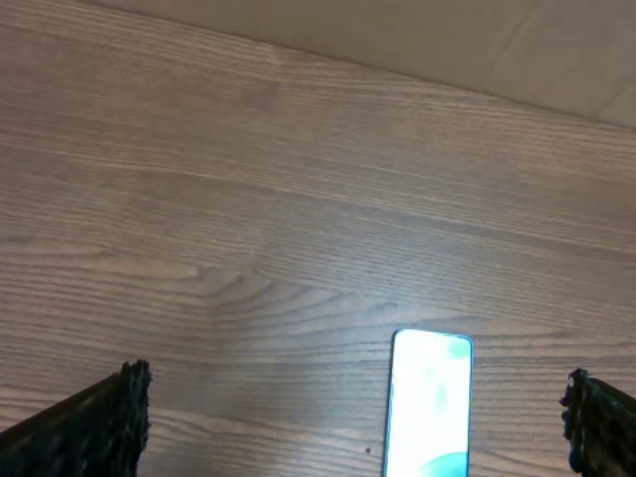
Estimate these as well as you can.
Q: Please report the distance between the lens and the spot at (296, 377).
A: I'd say 391 millimeters.
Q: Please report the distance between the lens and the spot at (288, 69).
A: I'd say 475 millimeters.
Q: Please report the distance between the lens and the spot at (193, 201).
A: I'd say 429 millimeters.
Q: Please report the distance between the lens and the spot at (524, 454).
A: I'd say 384 millimeters.
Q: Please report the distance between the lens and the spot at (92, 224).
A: I'd say 416 millimeters.
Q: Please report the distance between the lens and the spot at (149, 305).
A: I'd say 400 millimeters.
